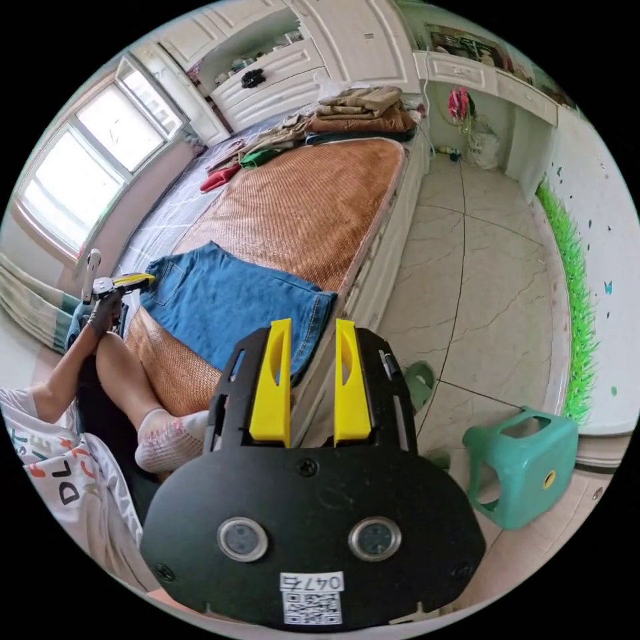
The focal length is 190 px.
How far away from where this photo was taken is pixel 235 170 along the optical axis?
634mm

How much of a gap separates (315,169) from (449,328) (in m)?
0.755

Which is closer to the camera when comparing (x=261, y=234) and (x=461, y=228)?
(x=261, y=234)

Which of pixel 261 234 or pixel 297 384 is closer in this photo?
pixel 297 384

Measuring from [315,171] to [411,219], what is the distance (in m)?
0.701

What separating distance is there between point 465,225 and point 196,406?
1.342 m

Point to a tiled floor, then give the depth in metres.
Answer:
(480, 280), 0.674 metres

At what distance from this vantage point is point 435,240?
808 mm

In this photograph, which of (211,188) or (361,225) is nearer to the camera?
(361,225)

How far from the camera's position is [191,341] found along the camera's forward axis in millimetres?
308

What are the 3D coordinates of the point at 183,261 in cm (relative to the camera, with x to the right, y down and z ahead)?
(-37.7, -16.8, 41.2)

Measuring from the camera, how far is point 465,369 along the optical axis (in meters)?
0.595

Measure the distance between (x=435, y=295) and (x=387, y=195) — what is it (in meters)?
0.563

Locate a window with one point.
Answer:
(86, 173)

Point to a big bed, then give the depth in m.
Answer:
[314,199], 0.364 m

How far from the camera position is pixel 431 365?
0.646m

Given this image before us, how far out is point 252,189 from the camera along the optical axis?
506 millimetres

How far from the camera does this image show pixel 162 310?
394 millimetres

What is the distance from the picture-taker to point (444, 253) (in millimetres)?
773

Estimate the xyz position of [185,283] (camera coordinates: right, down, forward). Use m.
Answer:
(-0.349, -0.101, 0.396)
